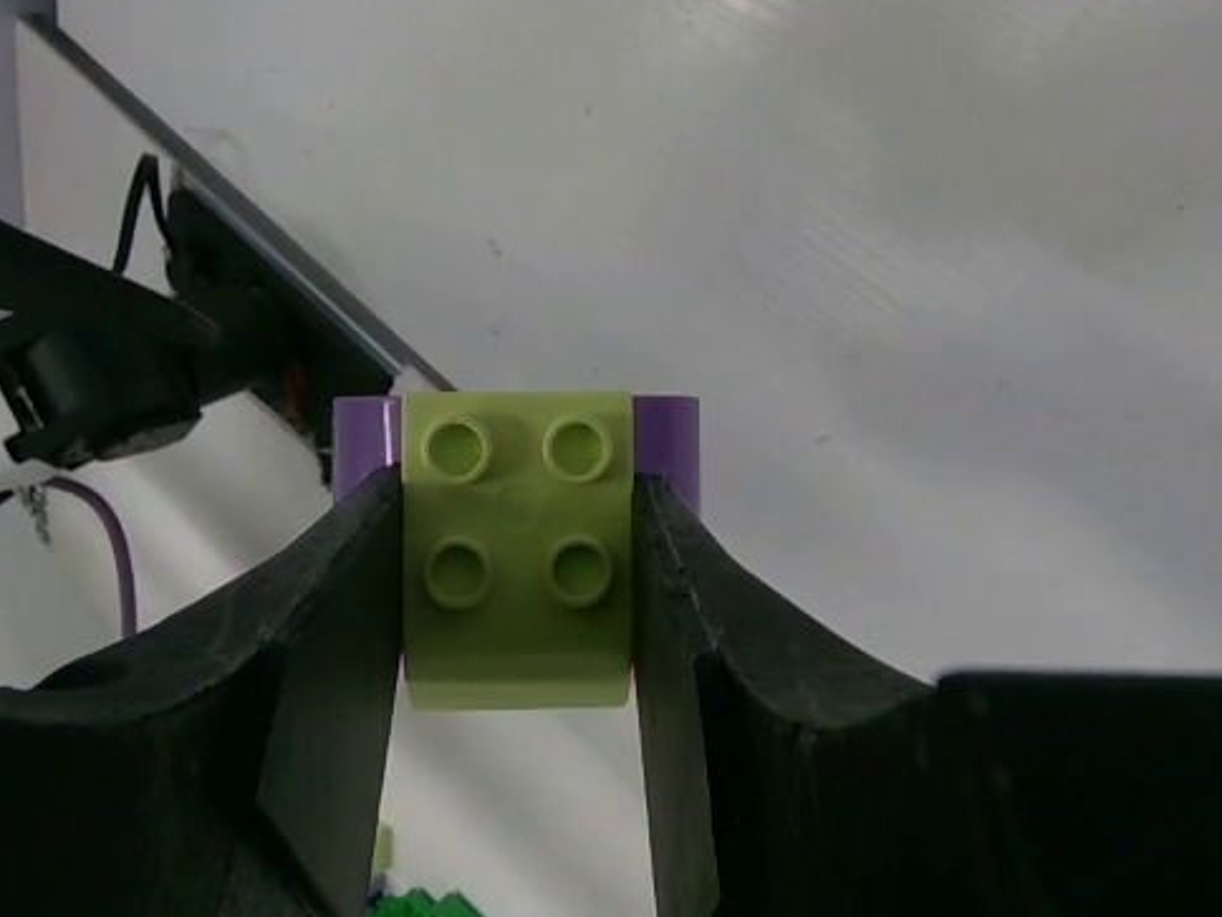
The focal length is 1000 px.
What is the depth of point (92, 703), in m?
0.064
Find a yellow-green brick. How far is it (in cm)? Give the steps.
Pixel: (518, 478)
Edge pixels: (517, 395), (517, 706)
Apparent span = 706 - 395 = 311 px
True span ≈ 4.1 cm
Distance from the camera = focal length * true span / apparent span = 1000 * 4.1 / 311 = 13.2 cm
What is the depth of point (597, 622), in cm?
12.9
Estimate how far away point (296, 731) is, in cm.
8.2
